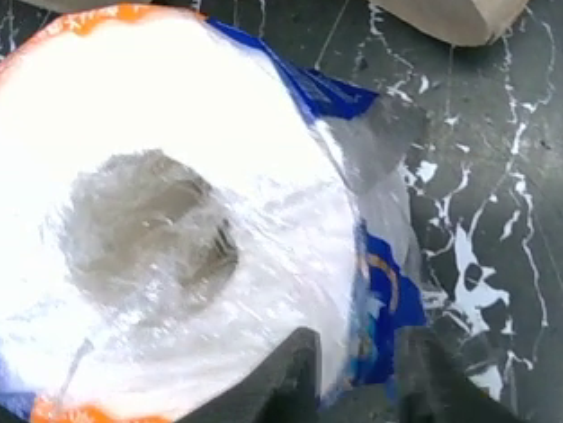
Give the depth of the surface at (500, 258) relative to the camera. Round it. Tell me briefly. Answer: In camera coordinates, the surface at (500, 258) has a depth of 25 centimeters.
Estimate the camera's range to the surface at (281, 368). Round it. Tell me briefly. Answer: The estimated depth of the surface at (281, 368) from the camera is 12 centimeters.
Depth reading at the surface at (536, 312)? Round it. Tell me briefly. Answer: Relative to the camera, the surface at (536, 312) sits at a depth of 24 centimeters.
